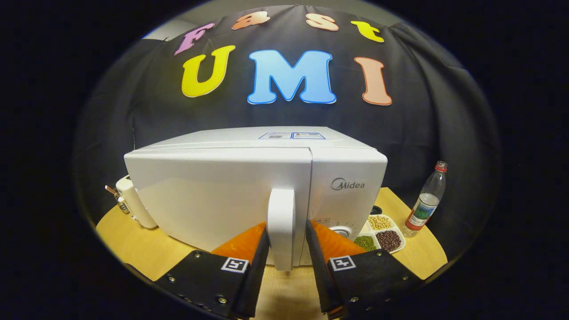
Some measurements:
- In the actual world, the surface at (400, 148) is how far from the white divided dish at (381, 234)?
- ~0.462 m
- Tell me: the white divided dish at (381, 234) or the white microwave at (214, 196), which is nearer the camera?
- the white microwave
- Estimate the distance between the camera and the surface at (340, 255).
- ~0.074 m
- Straight-line distance, the white microwave at (214, 196) to the surface at (302, 152)?
- ~0.096 m
- What's the distance to the surface at (200, 179) from the camera position?
- ~0.119 m
- What's the camera depth reading for the surface at (279, 221)?
- ~0.100 m
